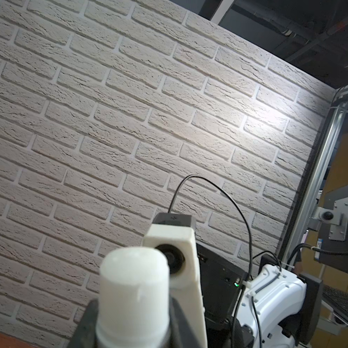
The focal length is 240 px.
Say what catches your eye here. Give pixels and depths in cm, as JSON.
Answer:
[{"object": "upright white stick", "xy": [133, 294], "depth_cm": 6.9}]

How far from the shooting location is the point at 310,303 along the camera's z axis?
0.422 meters

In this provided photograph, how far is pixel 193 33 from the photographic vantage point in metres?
0.689

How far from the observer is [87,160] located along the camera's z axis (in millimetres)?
624

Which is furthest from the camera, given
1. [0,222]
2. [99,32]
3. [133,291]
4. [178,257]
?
[99,32]

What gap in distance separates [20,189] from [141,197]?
33.3cm

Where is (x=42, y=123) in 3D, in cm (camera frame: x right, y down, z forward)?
(-35.7, -12.8, 59.4)

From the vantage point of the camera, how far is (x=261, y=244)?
30.04 inches

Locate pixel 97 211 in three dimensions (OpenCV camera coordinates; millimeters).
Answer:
(-215, 98, 634)

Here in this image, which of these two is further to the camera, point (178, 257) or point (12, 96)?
point (12, 96)

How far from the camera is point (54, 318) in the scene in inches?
23.91

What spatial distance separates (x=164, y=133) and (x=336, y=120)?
0.516m

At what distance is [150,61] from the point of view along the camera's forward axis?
26.00 inches

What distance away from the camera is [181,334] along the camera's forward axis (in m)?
0.075

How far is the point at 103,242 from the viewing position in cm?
64.0

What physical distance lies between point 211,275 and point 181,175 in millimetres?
466

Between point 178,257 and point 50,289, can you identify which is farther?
point 50,289

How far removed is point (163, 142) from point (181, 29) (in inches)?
11.86
